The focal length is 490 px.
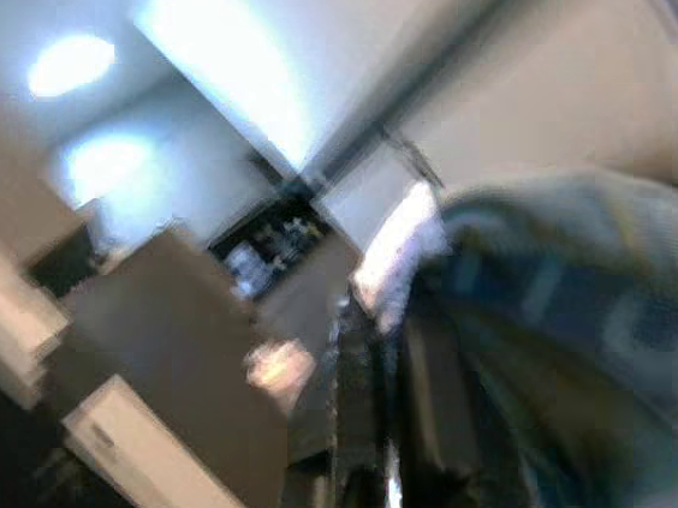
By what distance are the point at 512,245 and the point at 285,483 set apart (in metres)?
0.061

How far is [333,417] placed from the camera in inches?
2.69

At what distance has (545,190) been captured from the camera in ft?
0.298

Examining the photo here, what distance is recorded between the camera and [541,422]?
10.8 cm

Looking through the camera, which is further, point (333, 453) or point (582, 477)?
point (582, 477)

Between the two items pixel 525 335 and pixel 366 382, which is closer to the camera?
pixel 366 382

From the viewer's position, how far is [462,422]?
0.220 ft

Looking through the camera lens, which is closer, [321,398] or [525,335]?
[321,398]

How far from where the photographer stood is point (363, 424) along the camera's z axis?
2.62 inches

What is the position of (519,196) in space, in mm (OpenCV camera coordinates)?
(33, -11, 92)

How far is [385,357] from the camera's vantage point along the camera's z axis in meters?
0.080

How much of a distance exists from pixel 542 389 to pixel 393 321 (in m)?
0.042

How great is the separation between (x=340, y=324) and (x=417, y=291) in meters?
0.015

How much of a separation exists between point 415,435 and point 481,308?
3.8 cm

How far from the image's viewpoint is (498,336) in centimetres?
10.2

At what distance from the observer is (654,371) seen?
0.093 m

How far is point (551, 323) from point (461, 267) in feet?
0.070

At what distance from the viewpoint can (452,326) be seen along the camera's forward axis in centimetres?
8.8

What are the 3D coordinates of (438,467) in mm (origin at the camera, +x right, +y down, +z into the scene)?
(12, 27, 63)

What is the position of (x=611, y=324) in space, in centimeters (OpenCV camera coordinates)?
(5.1, 1.3, 9.4)

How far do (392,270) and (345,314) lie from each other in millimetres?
11
